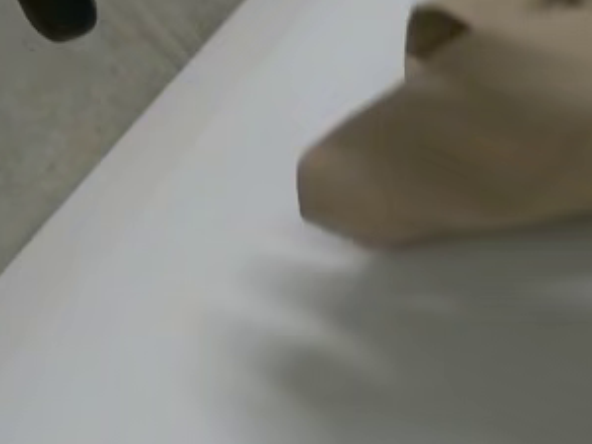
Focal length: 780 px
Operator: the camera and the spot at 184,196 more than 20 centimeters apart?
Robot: Yes
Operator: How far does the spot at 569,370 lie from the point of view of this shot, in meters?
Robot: About 0.156 meters
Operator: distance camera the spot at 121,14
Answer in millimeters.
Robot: About 586 millimeters
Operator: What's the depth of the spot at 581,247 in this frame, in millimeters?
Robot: About 177 millimeters
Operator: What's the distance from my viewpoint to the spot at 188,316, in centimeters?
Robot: About 29.0 centimeters
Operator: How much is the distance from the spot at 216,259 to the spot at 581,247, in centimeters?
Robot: About 16.3 centimeters
